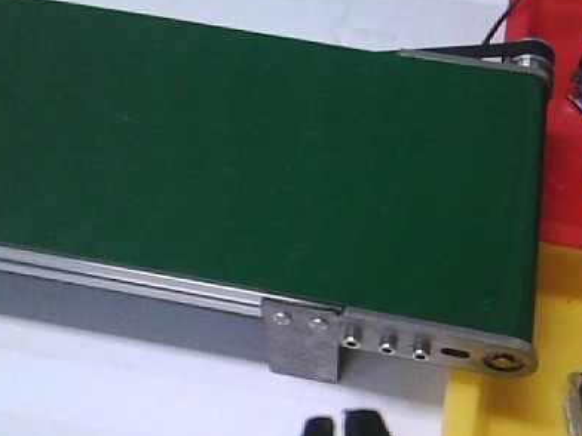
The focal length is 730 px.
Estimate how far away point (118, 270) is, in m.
0.30
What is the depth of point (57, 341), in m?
0.36
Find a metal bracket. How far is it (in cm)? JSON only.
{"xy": [303, 337], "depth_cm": 31.6}
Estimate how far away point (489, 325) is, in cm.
29.3
